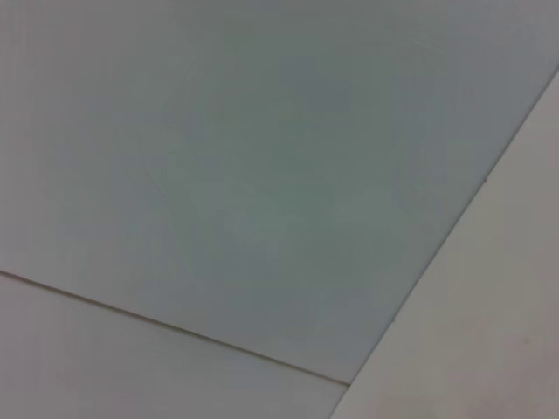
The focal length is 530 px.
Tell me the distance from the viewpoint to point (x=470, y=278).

35.7 cm.

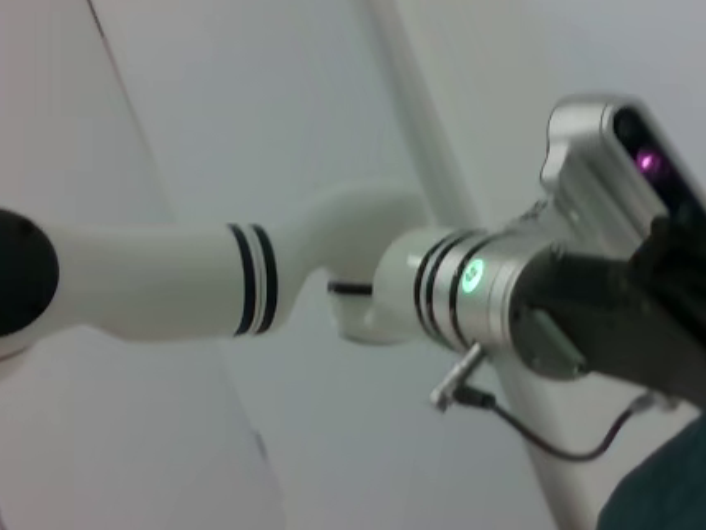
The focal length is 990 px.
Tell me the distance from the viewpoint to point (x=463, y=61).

124.2 cm.

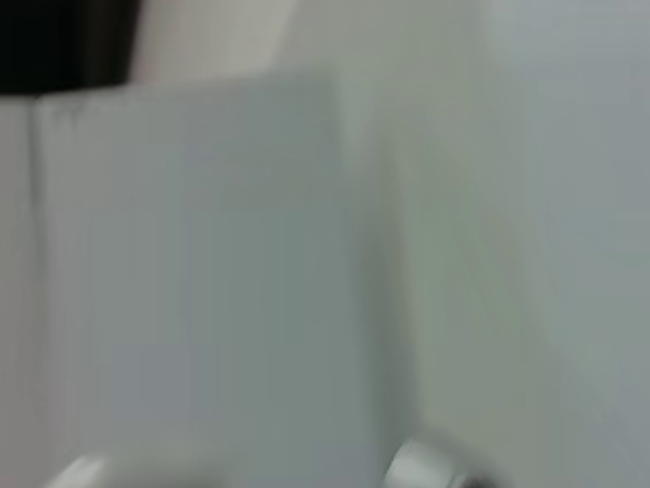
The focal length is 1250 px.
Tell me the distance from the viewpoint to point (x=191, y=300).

151.6 cm.

